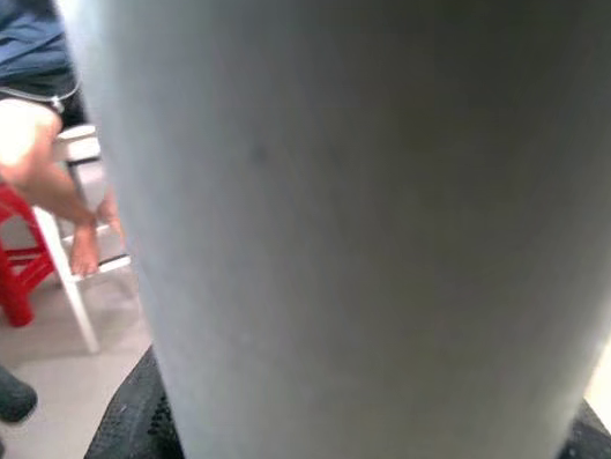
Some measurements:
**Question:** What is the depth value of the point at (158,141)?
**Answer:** Around 1.8 in.

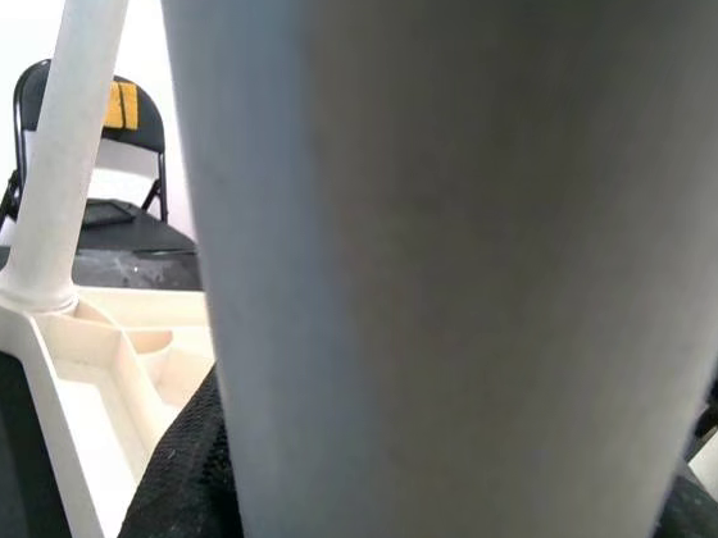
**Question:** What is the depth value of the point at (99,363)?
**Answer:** Around 13.0 in.

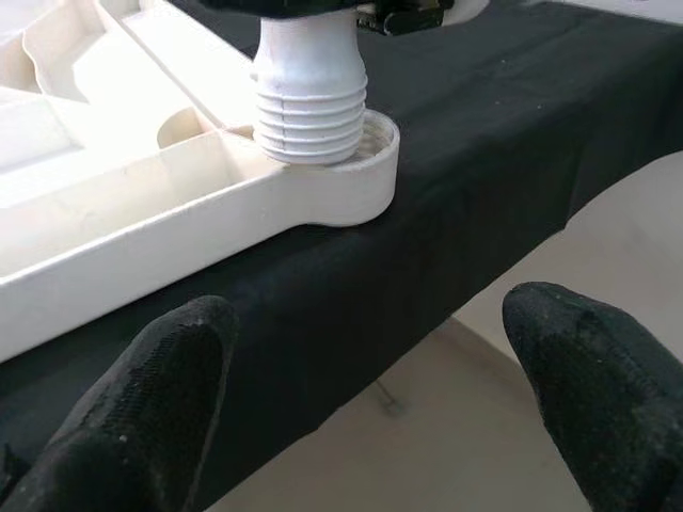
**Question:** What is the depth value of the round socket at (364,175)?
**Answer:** Around 8.6 in.

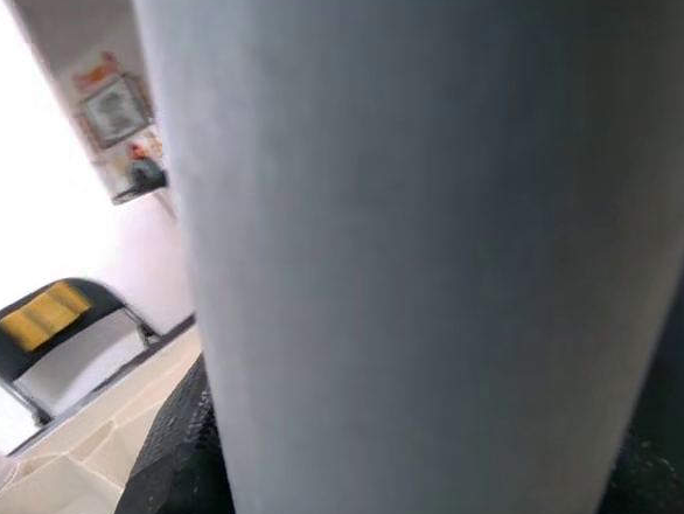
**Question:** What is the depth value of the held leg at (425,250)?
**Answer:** Around 1.7 in.

